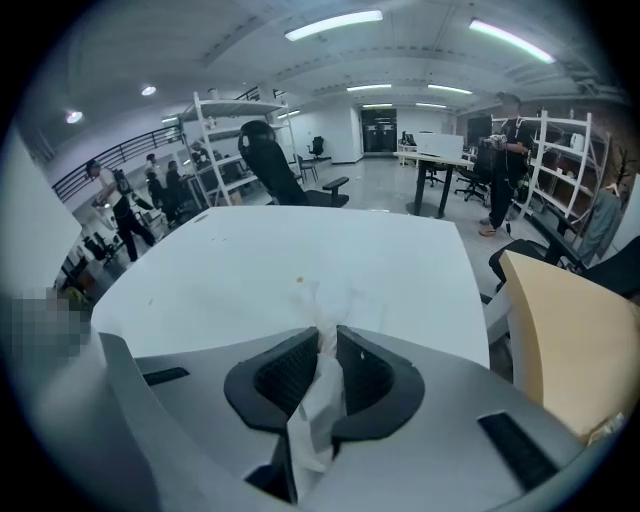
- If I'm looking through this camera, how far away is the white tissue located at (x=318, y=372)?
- approximately 9.7 cm
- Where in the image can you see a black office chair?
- (x=265, y=161)
